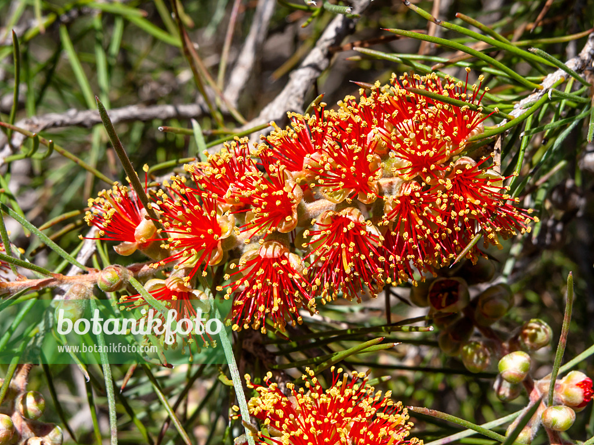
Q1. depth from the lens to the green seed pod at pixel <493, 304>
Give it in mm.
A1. 113 mm

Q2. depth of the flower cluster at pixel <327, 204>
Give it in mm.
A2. 106 mm

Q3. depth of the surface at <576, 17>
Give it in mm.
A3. 134 mm

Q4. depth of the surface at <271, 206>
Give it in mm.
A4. 104 mm

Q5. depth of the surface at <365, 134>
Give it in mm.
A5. 104 mm

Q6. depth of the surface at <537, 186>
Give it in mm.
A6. 124 mm

